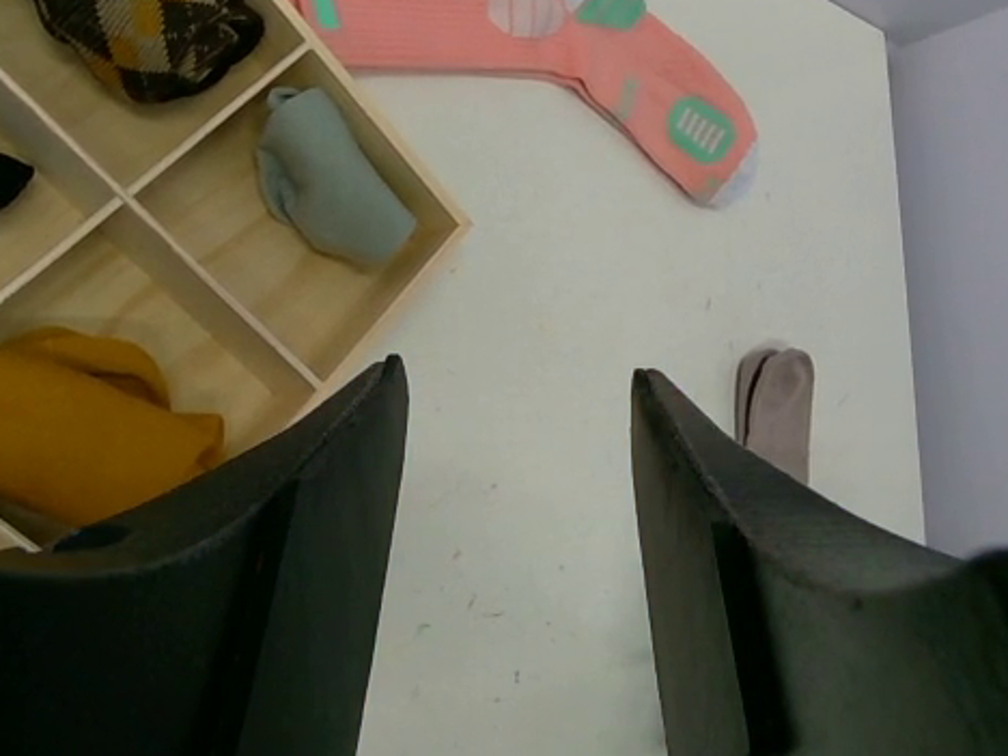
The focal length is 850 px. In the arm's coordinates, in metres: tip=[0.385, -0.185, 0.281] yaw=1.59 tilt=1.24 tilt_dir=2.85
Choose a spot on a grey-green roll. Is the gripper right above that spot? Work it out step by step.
Grey-green roll: at (322, 186)
Spot straight below the gripper: (148, 431)
Gap right in the image ≈ 0.063 m
Gap up in the image ≈ 0.113 m
Image right, in the arm's axes = (cos(yaw), sin(yaw)) = (cos(1.59), sin(1.59)) = (-0.019, 1.000)
Image up, in the arm's axes = (-sin(yaw), cos(yaw)) = (-1.000, -0.019)
Move = gap right * image right + gap up * image up = 0.063 * (-0.019, 1.000) + 0.113 * (-1.000, -0.019) = (-0.114, 0.061) m
Target = tip + move = (0.385, -0.185) + (-0.114, 0.061) = (0.271, -0.124) m
Length of the move = sqrt((-0.114)^2 + 0.061^2) = 0.129 m
Lined up (within 0.02 m)? 0.129 >= 0.02, so no
